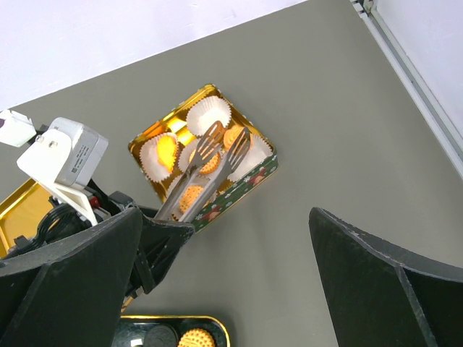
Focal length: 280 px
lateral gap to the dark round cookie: left by 3 in
